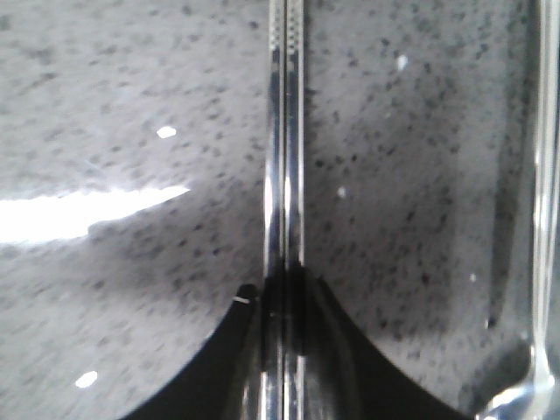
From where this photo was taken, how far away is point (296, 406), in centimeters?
12.9 cm.
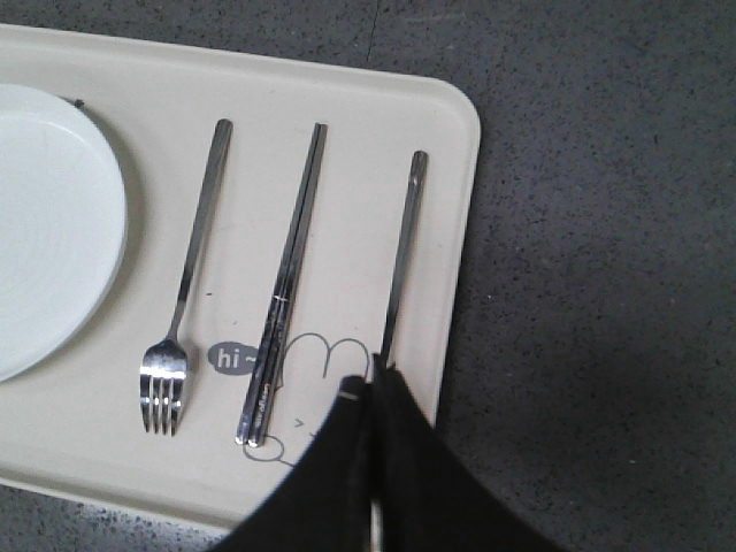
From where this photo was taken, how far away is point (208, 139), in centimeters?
34.7 cm.
